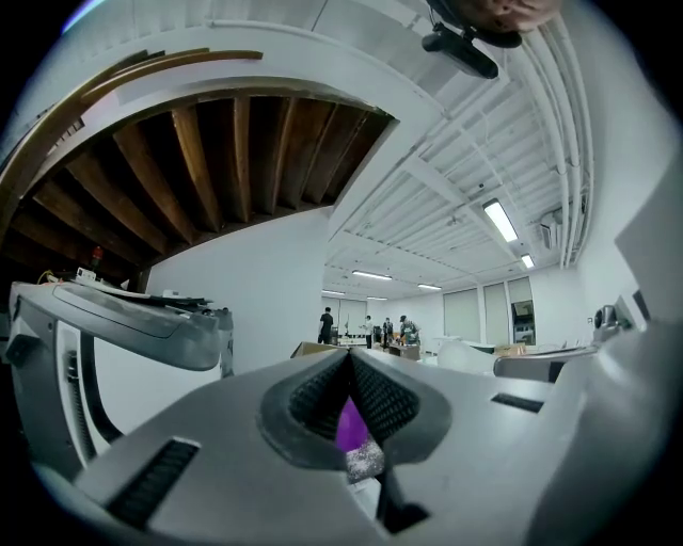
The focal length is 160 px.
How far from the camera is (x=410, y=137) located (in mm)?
937

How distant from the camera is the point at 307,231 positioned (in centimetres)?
178.0

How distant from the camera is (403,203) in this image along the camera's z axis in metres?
1.977

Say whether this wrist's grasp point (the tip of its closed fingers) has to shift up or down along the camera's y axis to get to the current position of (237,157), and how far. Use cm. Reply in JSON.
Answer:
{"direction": "up", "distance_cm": 71.2}

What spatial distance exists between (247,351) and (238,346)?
9.4 cm

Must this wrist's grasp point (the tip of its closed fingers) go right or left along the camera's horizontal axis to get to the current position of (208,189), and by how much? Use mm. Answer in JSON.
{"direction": "left", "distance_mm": 953}

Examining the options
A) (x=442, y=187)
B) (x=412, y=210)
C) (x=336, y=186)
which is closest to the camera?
(x=442, y=187)

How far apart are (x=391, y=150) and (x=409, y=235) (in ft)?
6.002

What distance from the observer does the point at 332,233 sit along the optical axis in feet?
7.706

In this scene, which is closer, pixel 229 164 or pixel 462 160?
pixel 229 164

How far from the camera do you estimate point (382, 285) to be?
15.544ft

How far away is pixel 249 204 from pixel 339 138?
953 mm

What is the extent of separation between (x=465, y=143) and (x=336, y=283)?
4131 millimetres

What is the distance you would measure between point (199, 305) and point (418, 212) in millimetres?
2472

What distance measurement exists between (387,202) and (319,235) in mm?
995

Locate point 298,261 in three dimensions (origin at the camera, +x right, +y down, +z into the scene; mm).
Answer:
(-504, -96, 1683)

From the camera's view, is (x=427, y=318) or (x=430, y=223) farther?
(x=427, y=318)

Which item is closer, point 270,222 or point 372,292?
point 270,222

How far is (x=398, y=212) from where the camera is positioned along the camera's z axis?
7.107ft

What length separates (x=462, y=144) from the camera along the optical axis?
1.067m

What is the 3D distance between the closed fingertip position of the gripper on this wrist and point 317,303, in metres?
1.697

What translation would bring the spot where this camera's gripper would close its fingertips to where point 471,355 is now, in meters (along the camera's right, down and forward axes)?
(0.135, 0.044, 0.034)

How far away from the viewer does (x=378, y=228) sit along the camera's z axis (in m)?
2.602

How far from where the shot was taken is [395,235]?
8.984ft

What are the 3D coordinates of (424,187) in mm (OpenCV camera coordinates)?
(928, -989, 1666)

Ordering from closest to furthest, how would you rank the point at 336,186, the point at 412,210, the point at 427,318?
the point at 336,186 → the point at 412,210 → the point at 427,318

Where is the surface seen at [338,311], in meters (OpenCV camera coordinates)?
(-0.213, 1.340, 5.121)
